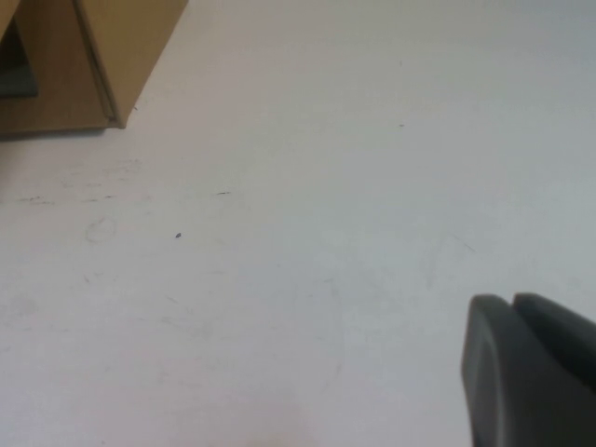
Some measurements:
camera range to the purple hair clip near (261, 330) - Purple hair clip not visible
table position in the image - (307, 234)
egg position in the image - Egg not visible
